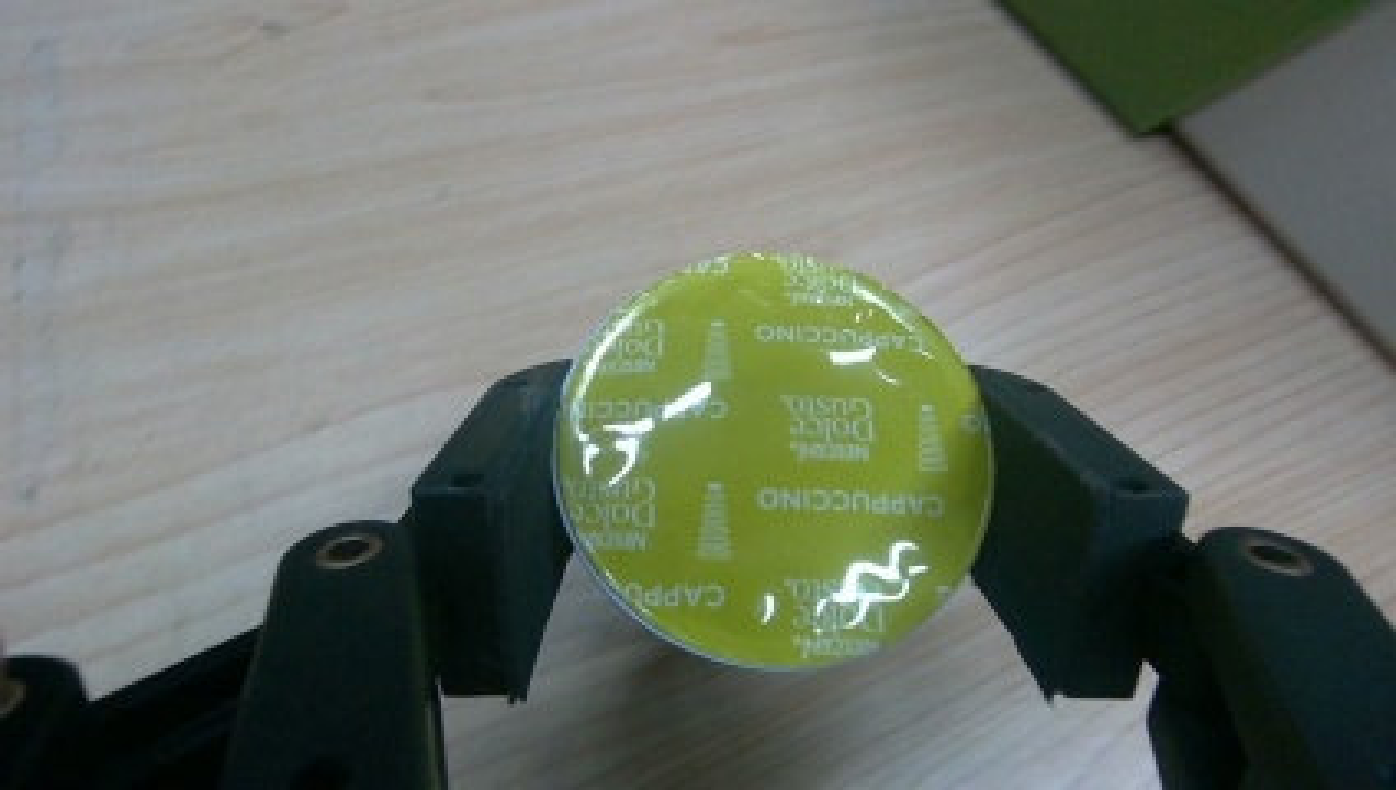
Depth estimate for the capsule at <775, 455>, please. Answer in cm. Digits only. 7.6
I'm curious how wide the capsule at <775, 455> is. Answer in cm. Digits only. 4.8
